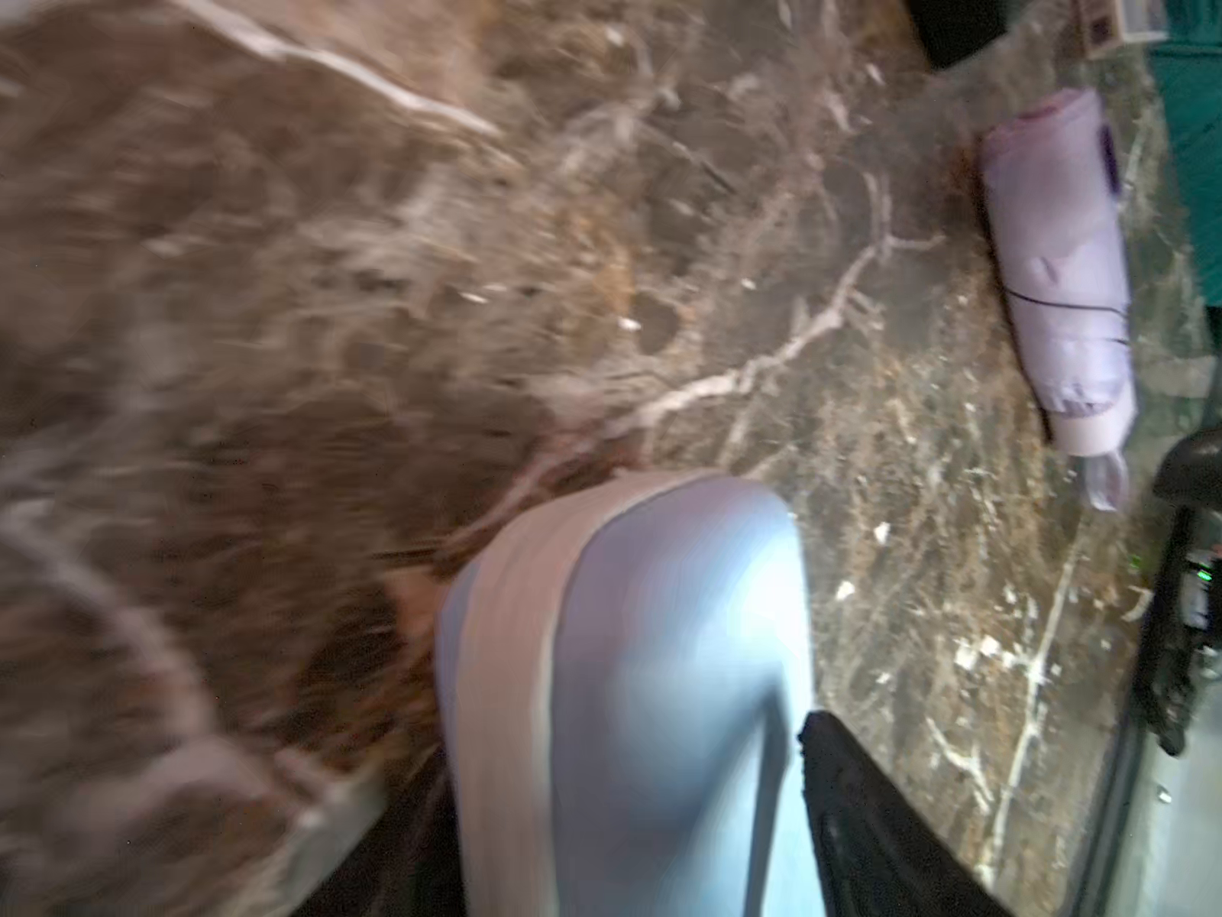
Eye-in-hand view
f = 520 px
Operator: what depth is the lilac umbrella at
Robot: 22.9 cm
Operator: how long is the thing, the lilac umbrella
Robot: 22.0 cm
